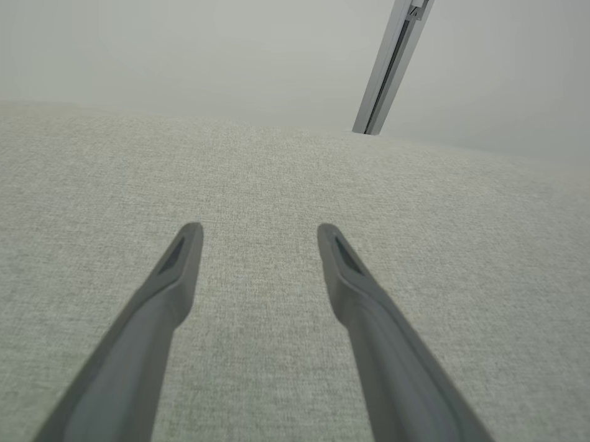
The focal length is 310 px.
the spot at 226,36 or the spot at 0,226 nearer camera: The spot at 0,226
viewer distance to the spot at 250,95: 24.1 in
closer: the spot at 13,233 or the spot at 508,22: The spot at 13,233
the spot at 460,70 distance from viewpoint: 24.1 in
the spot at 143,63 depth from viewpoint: 21.8 in
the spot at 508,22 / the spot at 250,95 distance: 19.6 in
